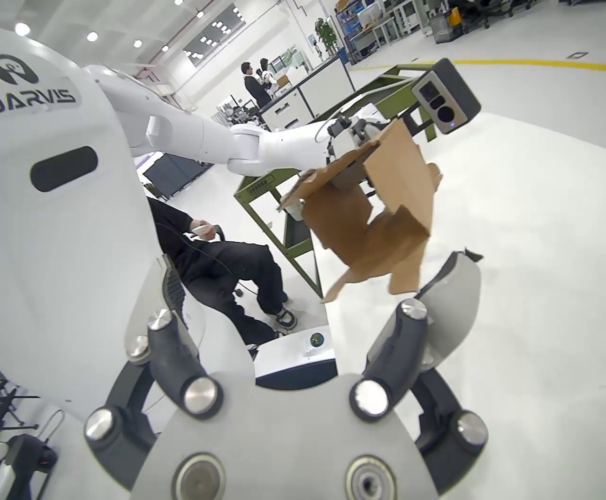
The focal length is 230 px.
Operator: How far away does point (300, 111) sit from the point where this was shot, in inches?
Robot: ~64 inches.
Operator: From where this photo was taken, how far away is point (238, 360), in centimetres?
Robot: ~40 centimetres.
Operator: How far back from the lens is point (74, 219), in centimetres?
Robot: ~20 centimetres.
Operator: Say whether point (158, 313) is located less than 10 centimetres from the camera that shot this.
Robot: Yes.
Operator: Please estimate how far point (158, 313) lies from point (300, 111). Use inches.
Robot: ~72 inches.
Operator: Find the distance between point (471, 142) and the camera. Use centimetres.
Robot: ~55 centimetres.
